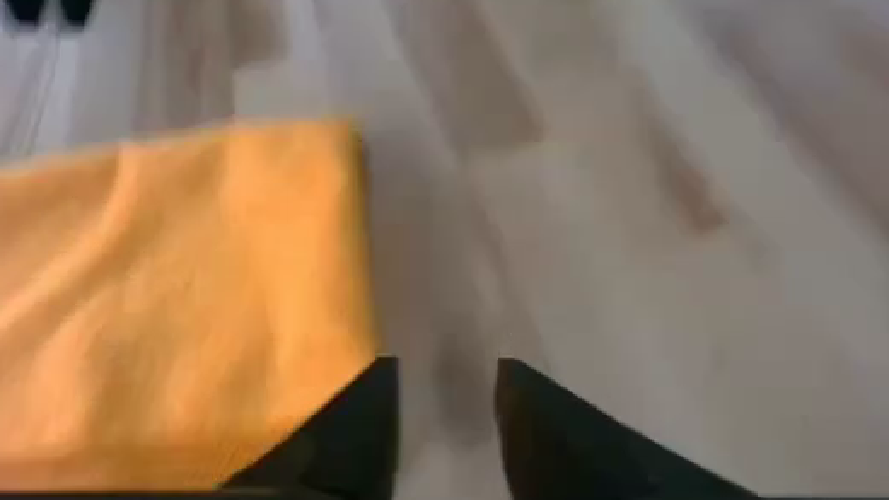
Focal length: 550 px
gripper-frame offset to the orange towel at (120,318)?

Move 12 centimetres to the left, 3 centimetres down and 10 centimetres forward.

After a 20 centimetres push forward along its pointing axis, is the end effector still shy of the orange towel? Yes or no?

No.

